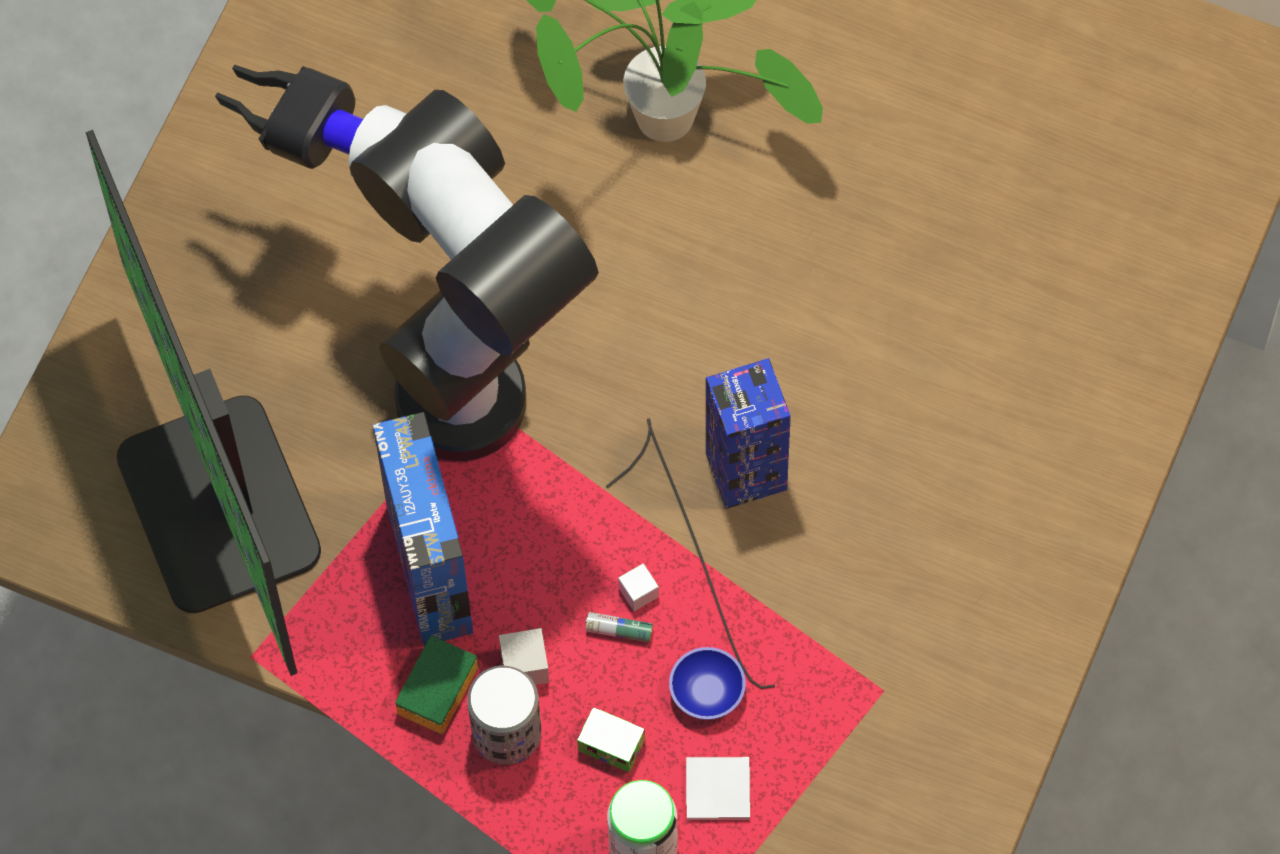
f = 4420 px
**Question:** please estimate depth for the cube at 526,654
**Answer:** 4.68 m

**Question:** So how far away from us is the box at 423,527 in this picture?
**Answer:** 4.54 m

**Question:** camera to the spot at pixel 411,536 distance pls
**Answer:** 4.54 m

